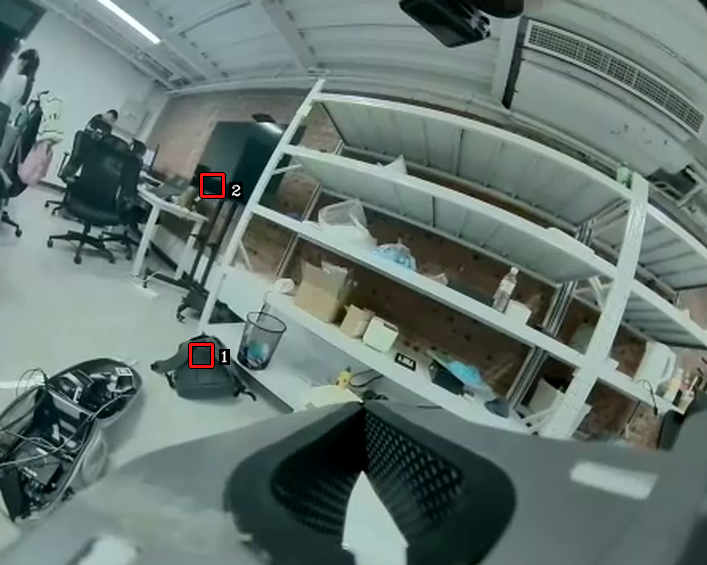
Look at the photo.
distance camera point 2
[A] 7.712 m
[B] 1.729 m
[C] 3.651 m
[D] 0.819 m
[B] 1.729 m
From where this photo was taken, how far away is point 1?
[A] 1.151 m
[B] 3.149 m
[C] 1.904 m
[A] 1.151 m
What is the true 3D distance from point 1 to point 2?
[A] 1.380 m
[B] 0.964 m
[A] 1.380 m
